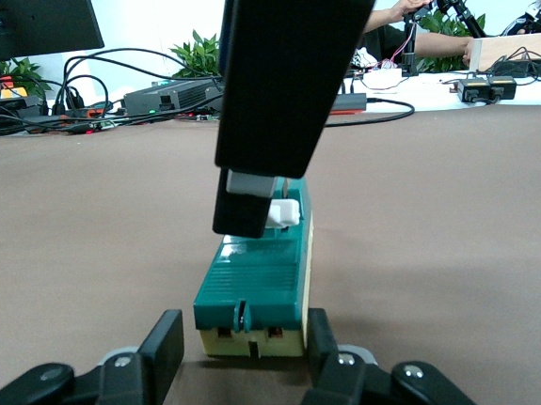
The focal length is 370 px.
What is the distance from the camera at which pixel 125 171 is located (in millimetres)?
428

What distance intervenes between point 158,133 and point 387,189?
0.42m

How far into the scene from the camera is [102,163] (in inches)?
18.40

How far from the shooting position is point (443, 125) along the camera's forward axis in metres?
0.50

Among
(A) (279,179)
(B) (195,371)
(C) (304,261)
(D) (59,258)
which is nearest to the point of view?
(B) (195,371)

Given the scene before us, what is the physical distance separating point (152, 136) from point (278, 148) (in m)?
0.51

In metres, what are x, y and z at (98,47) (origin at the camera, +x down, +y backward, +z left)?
(-0.337, -0.794, 0.374)

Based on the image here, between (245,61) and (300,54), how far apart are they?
1.6 cm

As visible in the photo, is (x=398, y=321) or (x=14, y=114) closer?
(x=398, y=321)

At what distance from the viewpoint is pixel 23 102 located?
0.87 metres

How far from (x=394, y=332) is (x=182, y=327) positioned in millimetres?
94

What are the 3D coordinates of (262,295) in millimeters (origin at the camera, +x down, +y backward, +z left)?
(38, -147, 3)

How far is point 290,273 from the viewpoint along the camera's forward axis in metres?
0.16

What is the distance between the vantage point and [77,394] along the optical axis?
10.5 centimetres

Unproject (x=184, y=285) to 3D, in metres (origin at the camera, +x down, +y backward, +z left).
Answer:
(0.048, -0.209, 0.049)

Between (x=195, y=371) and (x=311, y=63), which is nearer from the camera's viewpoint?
(x=311, y=63)

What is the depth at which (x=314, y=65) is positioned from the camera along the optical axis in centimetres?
10.3

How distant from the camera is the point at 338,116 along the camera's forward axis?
23.67 inches

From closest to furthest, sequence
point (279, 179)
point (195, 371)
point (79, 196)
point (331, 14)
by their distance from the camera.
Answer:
point (331, 14)
point (195, 371)
point (279, 179)
point (79, 196)

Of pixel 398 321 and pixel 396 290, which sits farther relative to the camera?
pixel 396 290

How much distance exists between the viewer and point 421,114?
1.874ft

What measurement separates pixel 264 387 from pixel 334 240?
0.12 m

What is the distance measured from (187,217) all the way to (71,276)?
0.10 metres
